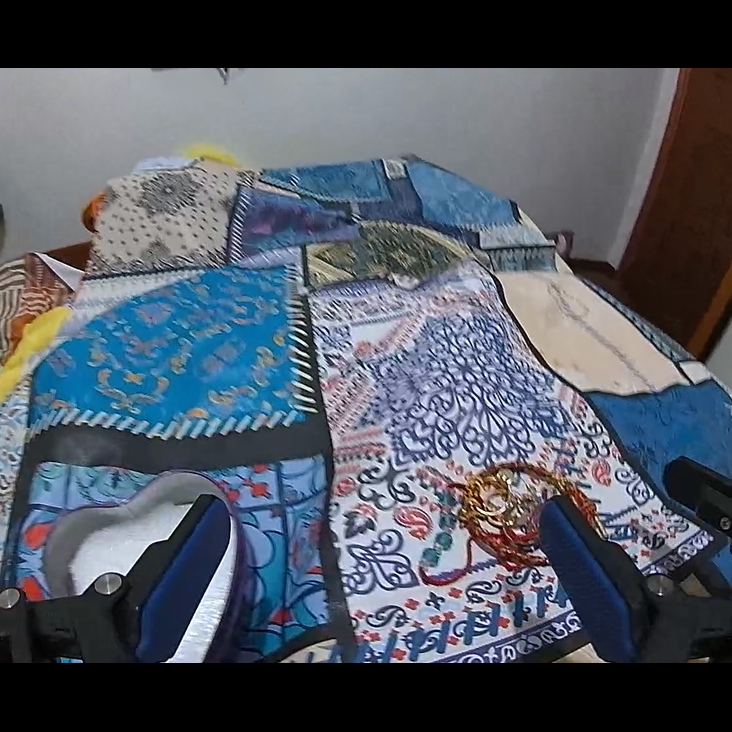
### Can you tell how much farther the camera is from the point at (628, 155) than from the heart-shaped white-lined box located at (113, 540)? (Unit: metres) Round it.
1.41 metres

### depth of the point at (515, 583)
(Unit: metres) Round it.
0.14 metres

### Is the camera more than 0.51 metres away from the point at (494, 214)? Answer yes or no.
yes

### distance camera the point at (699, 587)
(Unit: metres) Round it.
0.11 metres

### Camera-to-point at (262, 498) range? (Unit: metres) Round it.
0.21 metres

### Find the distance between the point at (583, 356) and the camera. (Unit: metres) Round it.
0.29 metres

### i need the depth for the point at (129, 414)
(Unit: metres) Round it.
0.23 metres

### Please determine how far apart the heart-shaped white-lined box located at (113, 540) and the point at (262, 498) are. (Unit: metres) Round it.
0.08 metres

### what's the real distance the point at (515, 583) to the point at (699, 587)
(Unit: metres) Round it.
0.09 metres

